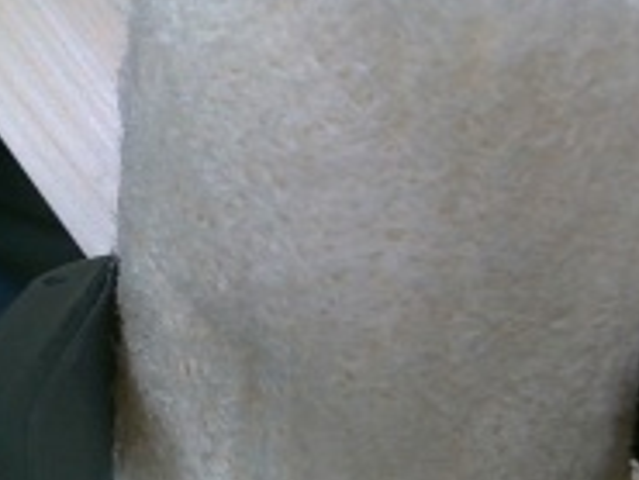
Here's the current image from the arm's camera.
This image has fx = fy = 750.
The scene depth at the spot at (409, 374) is 71 mm.
Of the spot at (481, 305) and the spot at (91, 146), the more remote from the camera is the spot at (91, 146).
The spot at (202, 454) appears at a camera distance of 78 mm.
The spot at (499, 29) appears at a camera distance of 65 mm.
In the real scene, the spot at (481, 305) and the spot at (499, 29) are separated by 25 mm, point to point.
